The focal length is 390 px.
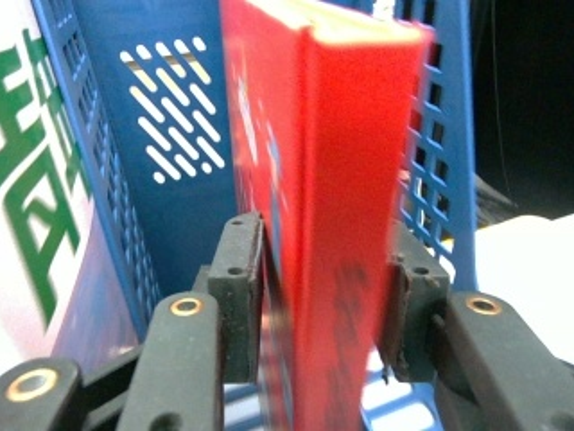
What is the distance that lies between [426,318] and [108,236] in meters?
0.12

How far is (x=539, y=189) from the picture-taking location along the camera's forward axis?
1.16 m

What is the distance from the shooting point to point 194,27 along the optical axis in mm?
224

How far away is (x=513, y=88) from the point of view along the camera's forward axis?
112.3 centimetres

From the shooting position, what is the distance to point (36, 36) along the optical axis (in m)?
0.12

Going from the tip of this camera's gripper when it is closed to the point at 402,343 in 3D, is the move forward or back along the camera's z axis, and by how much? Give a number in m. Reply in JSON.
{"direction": "back", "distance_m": 0.035}

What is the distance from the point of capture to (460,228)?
20.5 cm

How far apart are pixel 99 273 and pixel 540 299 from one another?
0.35 m

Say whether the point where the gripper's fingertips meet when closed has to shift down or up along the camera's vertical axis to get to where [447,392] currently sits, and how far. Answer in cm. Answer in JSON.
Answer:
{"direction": "down", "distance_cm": 2.5}

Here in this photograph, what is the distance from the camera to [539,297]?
34.1 cm

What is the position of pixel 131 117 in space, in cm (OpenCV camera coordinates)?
(-9.5, -6.0, 23.6)

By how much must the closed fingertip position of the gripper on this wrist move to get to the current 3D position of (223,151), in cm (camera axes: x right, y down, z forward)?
(-5.1, -5.1, 15.3)

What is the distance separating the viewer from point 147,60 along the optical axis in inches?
8.83

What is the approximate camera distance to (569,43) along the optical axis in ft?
3.18

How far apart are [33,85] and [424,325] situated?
0.12 metres

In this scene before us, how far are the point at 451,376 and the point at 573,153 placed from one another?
1229 millimetres

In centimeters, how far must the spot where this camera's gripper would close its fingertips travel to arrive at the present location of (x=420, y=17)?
14.9

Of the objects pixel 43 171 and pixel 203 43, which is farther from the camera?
pixel 203 43

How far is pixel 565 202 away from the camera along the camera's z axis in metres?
1.10

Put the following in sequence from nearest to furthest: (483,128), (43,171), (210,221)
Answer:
(43,171)
(210,221)
(483,128)

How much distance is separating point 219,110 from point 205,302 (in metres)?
0.20

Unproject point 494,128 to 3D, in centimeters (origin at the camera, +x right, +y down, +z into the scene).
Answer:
(64.5, -27.1, 121.9)

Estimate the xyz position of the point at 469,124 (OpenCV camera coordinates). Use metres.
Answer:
(0.085, -0.042, 0.183)

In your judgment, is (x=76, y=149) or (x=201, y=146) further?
(x=201, y=146)

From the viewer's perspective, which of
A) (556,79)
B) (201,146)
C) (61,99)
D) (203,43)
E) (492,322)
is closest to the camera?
(492,322)

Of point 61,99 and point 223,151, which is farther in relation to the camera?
point 223,151

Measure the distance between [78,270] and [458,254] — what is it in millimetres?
182
